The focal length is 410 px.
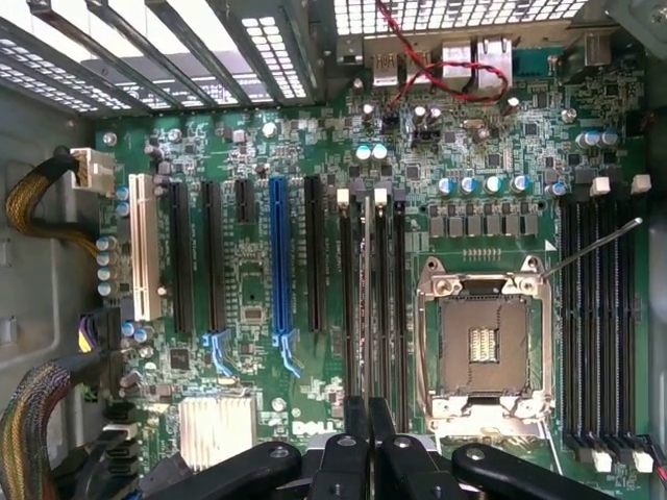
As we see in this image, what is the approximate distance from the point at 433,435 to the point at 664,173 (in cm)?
19.2

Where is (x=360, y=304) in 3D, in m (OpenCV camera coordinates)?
(0.016, 0.029, 0.239)

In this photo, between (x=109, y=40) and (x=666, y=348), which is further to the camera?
(x=666, y=348)

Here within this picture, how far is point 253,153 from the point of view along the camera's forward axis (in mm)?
245

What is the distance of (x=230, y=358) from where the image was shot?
0.25 meters

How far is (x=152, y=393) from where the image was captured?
0.835 feet

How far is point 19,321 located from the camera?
204 mm

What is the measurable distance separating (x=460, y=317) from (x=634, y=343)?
0.315 feet

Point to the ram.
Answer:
(368, 292)

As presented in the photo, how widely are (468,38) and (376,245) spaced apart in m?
0.12

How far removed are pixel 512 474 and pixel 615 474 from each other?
20.2 centimetres

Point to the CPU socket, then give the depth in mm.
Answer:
(480, 344), 236 mm

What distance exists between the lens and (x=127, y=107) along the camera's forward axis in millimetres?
236

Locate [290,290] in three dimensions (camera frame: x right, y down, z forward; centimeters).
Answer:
(-2.5, 2.1, 24.2)

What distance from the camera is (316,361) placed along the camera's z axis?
24.6 centimetres

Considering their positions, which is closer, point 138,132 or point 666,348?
point 666,348

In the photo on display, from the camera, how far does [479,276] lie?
0.23m

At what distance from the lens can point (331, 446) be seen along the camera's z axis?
10.8 centimetres

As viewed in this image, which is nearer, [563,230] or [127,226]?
[563,230]
